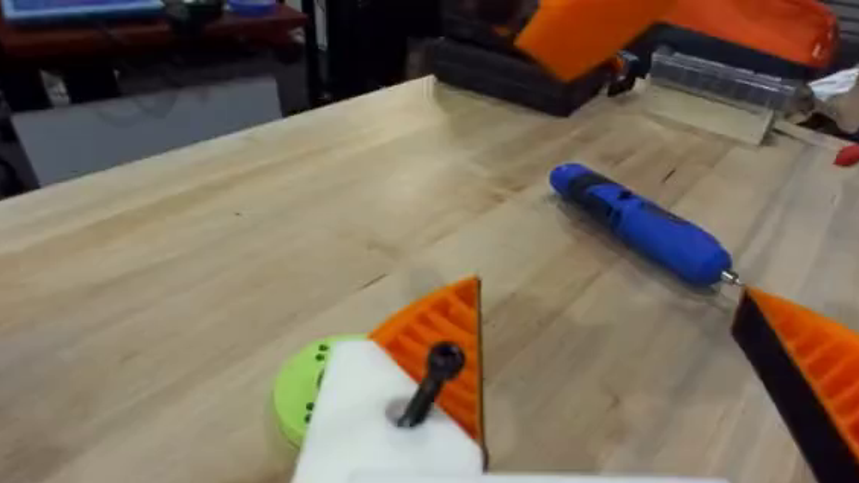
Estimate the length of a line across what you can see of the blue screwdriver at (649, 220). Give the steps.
Real size ≈ 4.5 cm
Opposite edges: (633, 247), (659, 206)
Size in the image = √((659 − 633)² + (247 − 206)²) = 49 px
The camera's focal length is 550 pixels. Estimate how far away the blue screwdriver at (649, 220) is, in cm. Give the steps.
Distance = focal length × real size / size in the image = 550 × 4.5 / 49 = 50.5 cm
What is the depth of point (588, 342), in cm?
42.4
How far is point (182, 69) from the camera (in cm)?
141.3
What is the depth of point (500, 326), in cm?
42.8
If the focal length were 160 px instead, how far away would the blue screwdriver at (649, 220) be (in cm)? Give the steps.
Distance = focal length × real size / size in the image = 160 × 4.5 / 49 = 14.7 cm
